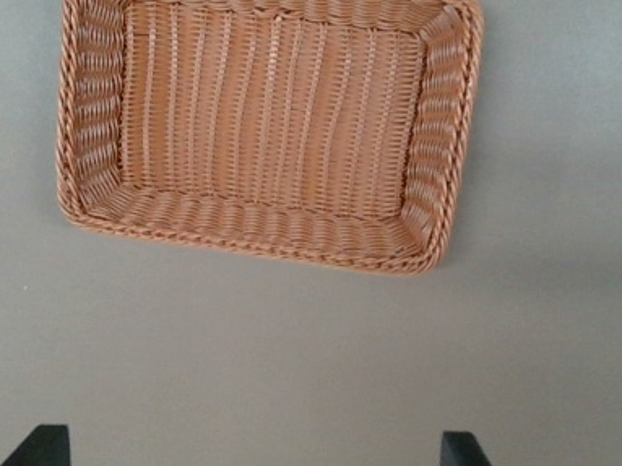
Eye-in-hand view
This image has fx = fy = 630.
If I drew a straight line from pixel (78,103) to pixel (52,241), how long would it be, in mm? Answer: About 145 millimetres, straight-line.
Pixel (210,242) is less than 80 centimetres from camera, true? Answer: yes
